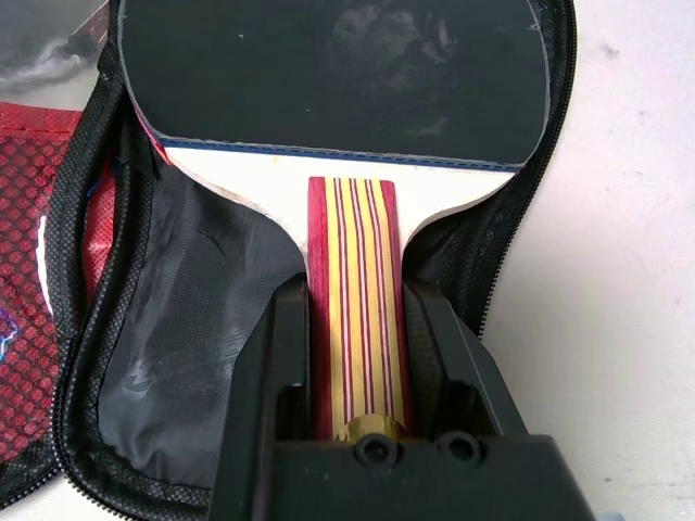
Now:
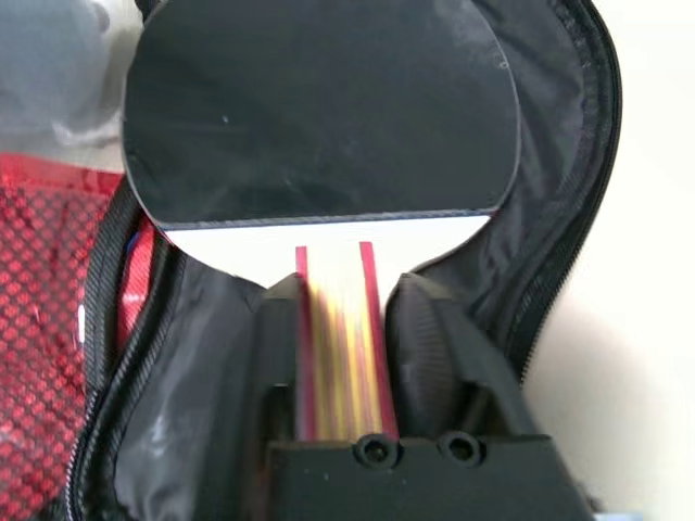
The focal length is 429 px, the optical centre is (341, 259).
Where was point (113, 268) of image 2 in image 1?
[73, 217]
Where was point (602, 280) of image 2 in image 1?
[558, 209]
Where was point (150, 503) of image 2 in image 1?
[136, 441]
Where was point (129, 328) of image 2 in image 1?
[98, 276]
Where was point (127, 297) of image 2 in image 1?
[93, 246]
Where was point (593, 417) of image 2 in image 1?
[549, 334]
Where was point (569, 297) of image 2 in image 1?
[528, 227]
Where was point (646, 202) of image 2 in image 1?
[598, 134]
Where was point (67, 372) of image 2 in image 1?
[37, 323]
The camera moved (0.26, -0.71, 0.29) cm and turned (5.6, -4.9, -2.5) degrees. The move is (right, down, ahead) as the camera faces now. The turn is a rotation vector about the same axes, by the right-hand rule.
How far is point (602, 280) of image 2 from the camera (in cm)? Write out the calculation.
Match in image 1: (558, 209)
Lens distortion: small
Without the rotation = (558, 209) rotated by (-5.6, 4.9, 2.5) degrees = (606, 260)
Disparity in y = 260 − 280 = -20 px
Pixels from centre = 260 − 259 = 1 px
Depth = (focal length × move down − pixels from centre × move ahead) / disparity = (429 × (-0.71) − 1 × 0.29) / (-20) = (-304.59 − 0.29) / (-20) = -304.88 / (-20) = 15.2 cm
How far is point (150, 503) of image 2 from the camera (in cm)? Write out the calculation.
Match in image 1: (136, 441)
Lens distortion: small
Without the rotation = (136, 441) rotated by (-5.6, 4.9, 2.5) degrees = (163, 476)
Disparity in y = 476 − 503 = -27 px
Pixels from centre = 476 − 259 = 217 px
Depth = (focal length × move down − pixels from centre × move ahead) / disparity = (429 × (-0.71) − 217 × 0.29) / (-27) = (-304.59 − 62.93) / (-27) = -367.52 / (-27) = 13.6 cm
